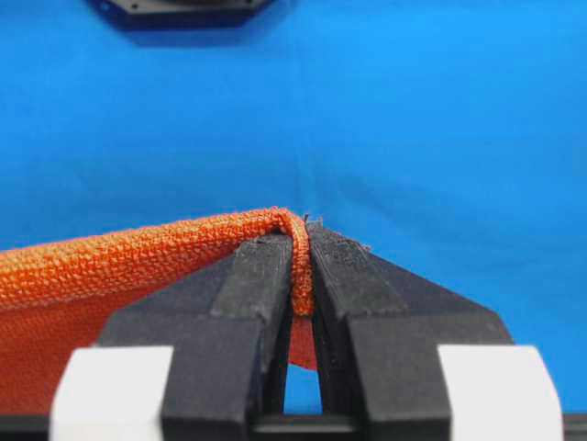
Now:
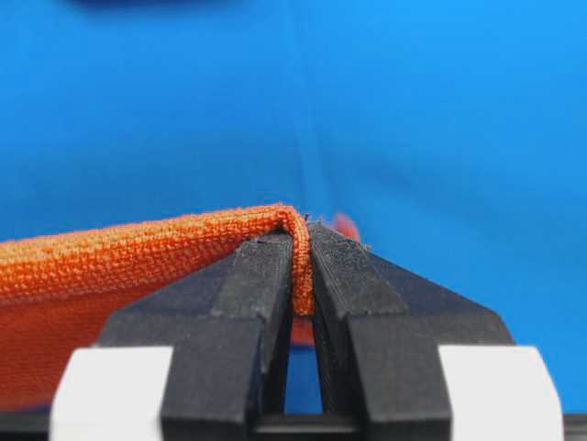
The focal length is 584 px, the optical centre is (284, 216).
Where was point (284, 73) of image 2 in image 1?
[280, 116]
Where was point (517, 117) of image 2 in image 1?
[459, 159]
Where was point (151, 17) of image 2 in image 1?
[176, 64]
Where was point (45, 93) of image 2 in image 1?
[89, 120]
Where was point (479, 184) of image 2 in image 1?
[426, 209]
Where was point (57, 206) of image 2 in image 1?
[98, 209]
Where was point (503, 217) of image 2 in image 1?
[442, 234]
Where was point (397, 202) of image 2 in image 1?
[363, 219]
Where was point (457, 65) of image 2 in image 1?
[415, 117]
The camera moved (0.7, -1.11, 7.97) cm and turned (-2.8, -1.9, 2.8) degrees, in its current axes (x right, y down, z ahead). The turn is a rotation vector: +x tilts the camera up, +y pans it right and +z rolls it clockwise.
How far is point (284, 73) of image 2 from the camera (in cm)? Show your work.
Match in image 1: (280, 116)
Lens distortion: small
Without the rotation = (280, 116) rotated by (2.8, 1.9, -2.8) degrees = (294, 86)
Parallax in y = 86 − 73 = 13 px
Pixels from centre = 86 − 216 = -130 px
Depth = (focal length × move down − pixels from centre × move ahead) ÷ parallax = (584 × (-1.11) − (-130) × 7.97) ÷ 13 = (-648.24 − (-1036.1)) ÷ 13 = 387.86 ÷ 13 = 29.8 cm
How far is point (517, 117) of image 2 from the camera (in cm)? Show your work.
Match in image 1: (459, 159)
Lens distortion: small
Without the rotation = (459, 159) rotated by (2.8, 1.9, -2.8) degrees = (478, 120)
Parallax in x = 478 − 517 = -39 px
Pixels from centre = 478 − 284 = 194 px
Depth = (focal length × move right − pixels from centre × move ahead) ÷ parallax = (584 × 0.7 − 194 × 7.97) ÷ (-39) = (408.8 − 1546.18) ÷ (-39) = -1137.38 ÷ (-39) = 29.2 cm
